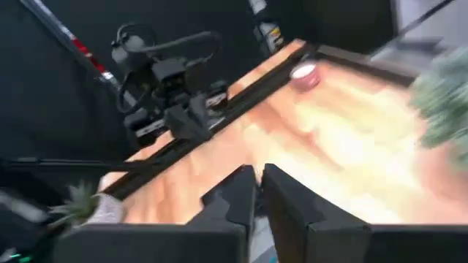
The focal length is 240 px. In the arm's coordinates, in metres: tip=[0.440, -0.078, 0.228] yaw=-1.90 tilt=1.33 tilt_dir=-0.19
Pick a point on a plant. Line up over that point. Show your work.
Plant: at (443, 102)
Spot straight below the gripper: below the image
Offset right in the image ≈ 0.151 m
Offset up in the image ≈ 0.128 m
Image right, in the arm's axes = (cos(yaw), sin(yaw)) = (cos(-1.90), sin(-1.90)) = (-0.323, -0.946)
Image up, in the arm's axes = (-sin(yaw), cos(yaw)) = (0.946, -0.323)
Move = offset right × image right + offset up × image up = 0.151 × (-0.323, -0.946) + 0.128 × (0.946, -0.323) = (0.072, -0.184) m
New position = tip + move = (0.440, -0.078) + (0.072, -0.184) = (0.512, -0.262) m
Length of the move = √(0.072² + (-0.184)²) = 0.198 m
Lined up before moving (within 0.02 m)? 0.198 ≥ 0.02, so no
